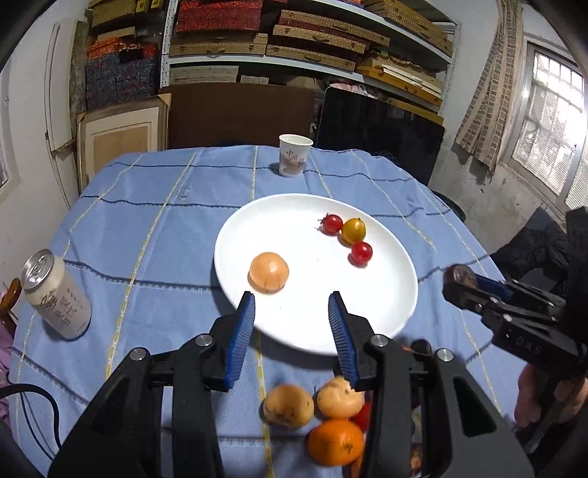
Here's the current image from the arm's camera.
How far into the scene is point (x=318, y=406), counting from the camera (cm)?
Approx. 15.5 centimetres

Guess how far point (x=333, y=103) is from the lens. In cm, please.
Approx. 107.5 centimetres

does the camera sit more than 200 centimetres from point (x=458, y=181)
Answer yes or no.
No

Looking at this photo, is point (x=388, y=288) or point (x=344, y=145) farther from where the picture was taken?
Point (x=344, y=145)

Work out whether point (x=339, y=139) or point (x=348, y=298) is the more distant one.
Point (x=339, y=139)

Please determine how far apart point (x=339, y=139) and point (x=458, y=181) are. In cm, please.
Approx. 98.2 centimetres

